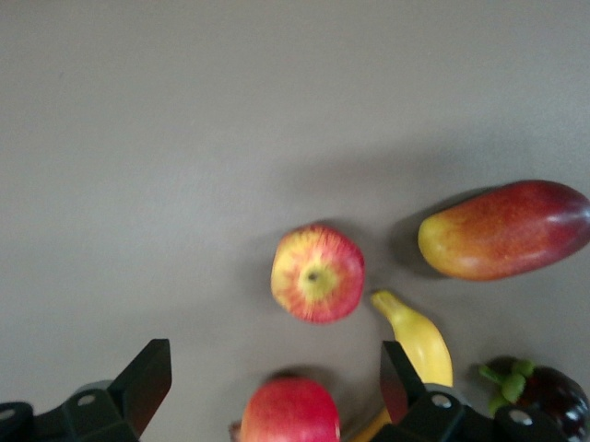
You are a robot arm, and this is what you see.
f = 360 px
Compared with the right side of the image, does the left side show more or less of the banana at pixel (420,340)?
less
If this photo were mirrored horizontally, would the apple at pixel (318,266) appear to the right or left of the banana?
right
